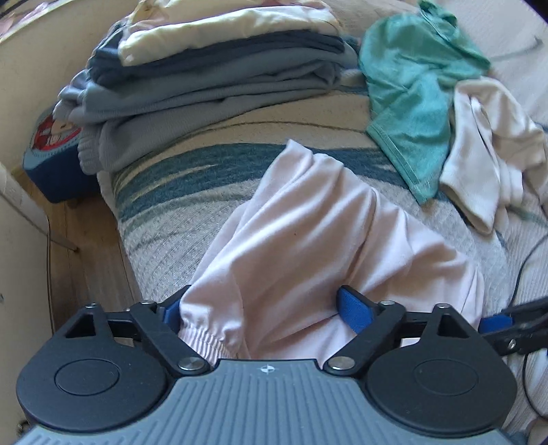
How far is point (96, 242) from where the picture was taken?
22.1 in

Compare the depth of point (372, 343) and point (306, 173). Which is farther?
point (306, 173)

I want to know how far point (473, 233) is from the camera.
8.5 in

